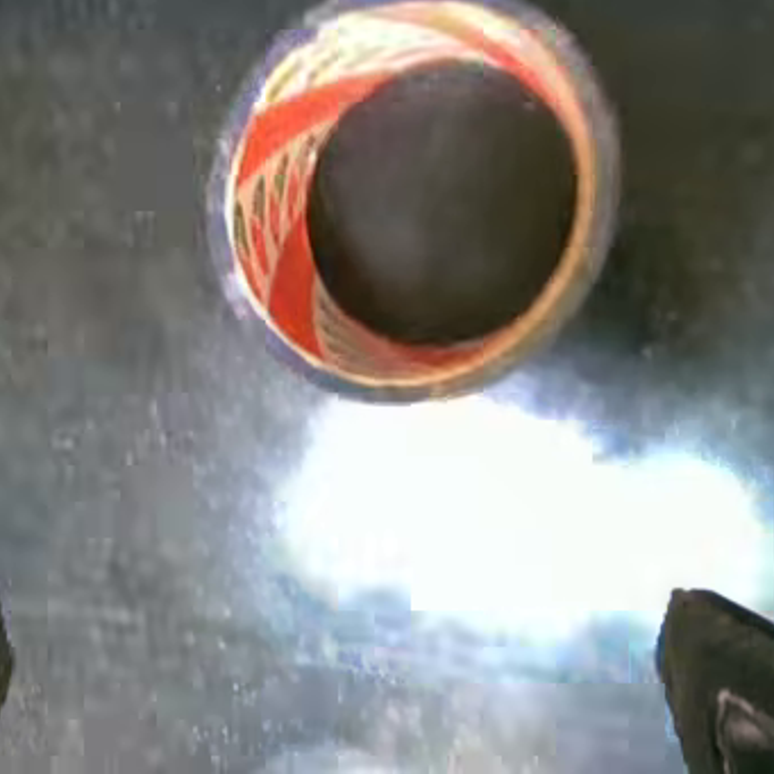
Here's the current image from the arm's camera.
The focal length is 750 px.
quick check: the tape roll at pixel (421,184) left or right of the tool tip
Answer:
Confirmed: right.
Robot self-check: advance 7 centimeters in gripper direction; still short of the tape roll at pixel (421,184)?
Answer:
yes
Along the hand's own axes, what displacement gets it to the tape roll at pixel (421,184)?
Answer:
You'd move 2.1 centimeters to the right, 2.2 centimeters up and 13.3 centimeters forward.
